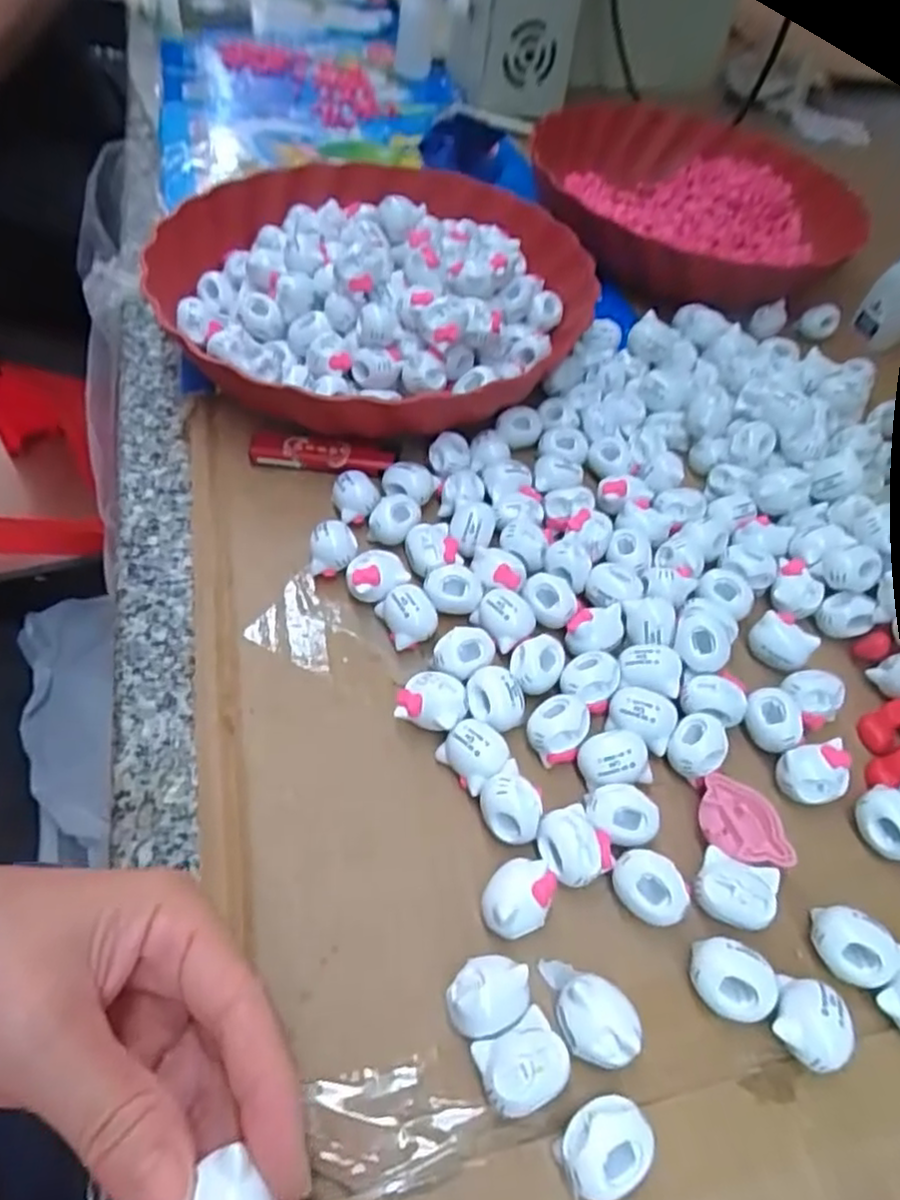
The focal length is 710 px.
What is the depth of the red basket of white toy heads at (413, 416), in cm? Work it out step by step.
Endpoints: (142, 276), (595, 313)
Real span ≈ 26.3 cm
Span in the image = √((595 - 142)² + (313 - 276)²) = 455 px
Distance from the camera = focal length × real span / span in the image = 710 × 26.3 / 455 = 41.0 cm
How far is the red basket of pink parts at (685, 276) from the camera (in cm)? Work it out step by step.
Endpoints: (531, 144), (867, 240)
Real span ≈ 26.4 cm
Span in the image = √((867 - 531)² + (240 - 144)²) = 349 px
Distance from the camera = focal length × real span / span in the image = 710 × 26.4 / 349 = 53.7 cm
